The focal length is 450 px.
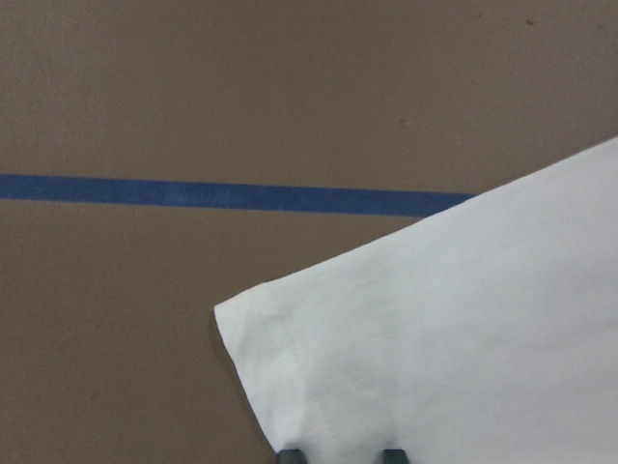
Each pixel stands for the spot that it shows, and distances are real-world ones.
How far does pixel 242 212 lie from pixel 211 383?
0.206ft

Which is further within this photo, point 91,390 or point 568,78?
point 568,78

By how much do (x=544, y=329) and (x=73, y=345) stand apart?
0.168 meters

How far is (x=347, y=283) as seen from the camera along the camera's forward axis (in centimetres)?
16.3

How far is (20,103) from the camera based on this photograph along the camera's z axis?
0.181 m

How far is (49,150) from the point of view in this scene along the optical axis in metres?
0.177

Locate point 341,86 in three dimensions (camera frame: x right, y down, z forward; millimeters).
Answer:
(13, -59, 180)

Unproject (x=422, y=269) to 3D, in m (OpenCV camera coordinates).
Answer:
(0.041, 0.013, 0.165)

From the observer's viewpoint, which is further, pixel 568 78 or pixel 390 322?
pixel 568 78

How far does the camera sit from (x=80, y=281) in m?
0.166

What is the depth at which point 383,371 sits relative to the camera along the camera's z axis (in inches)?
6.11

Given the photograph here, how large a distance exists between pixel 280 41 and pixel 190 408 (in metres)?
0.146

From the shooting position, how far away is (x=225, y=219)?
0.170 meters

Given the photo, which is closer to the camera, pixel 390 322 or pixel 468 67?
pixel 390 322

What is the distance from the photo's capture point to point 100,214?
0.171m

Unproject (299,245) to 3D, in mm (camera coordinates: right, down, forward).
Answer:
(-4, 4, 168)

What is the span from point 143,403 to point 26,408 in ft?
0.136

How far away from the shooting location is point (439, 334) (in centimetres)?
15.8

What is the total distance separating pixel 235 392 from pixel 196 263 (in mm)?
48

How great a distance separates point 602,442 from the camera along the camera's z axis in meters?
0.151

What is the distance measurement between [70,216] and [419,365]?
0.140 meters
